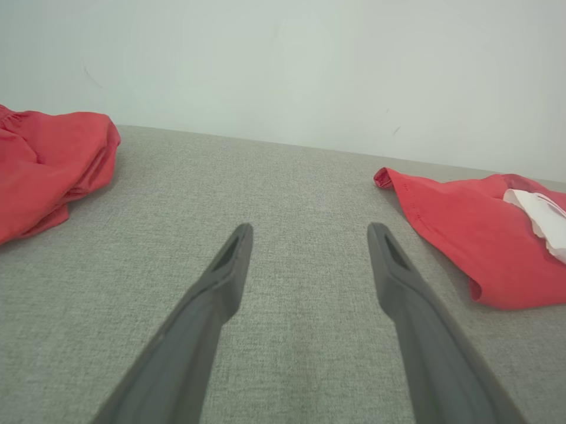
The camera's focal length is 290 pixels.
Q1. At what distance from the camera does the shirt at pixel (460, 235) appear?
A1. approx. 24.1 centimetres

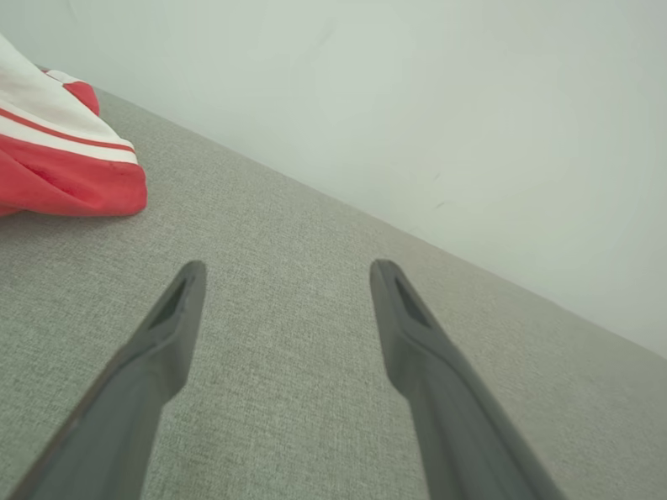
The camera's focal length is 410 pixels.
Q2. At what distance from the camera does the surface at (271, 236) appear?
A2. approx. 31.0 centimetres

